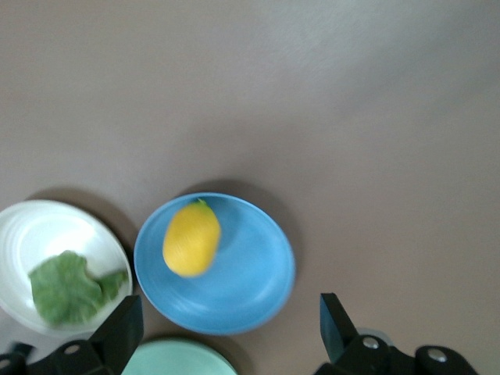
[request] Which way, right or left in the image, would the lemon @ (193, 230) be shoved if the crinkled green lettuce @ (68, 296) were pushed straight into it?
[reply] Right.
[request] Setting something down next to the crinkled green lettuce @ (68, 296) but not between the crinkled green lettuce @ (68, 296) and the lemon @ (193, 230), which side of the crinkled green lettuce @ (68, 296) should it go, right or left?
[reply] Left.
